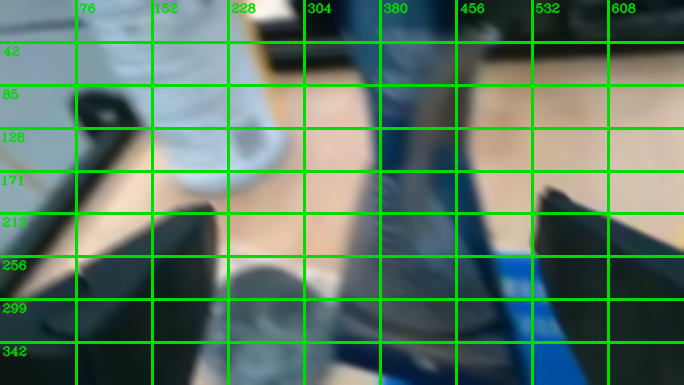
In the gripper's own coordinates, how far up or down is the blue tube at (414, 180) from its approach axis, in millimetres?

10 mm up

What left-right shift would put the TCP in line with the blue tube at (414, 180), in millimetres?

6 mm to the right

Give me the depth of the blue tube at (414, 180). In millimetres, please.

101 mm

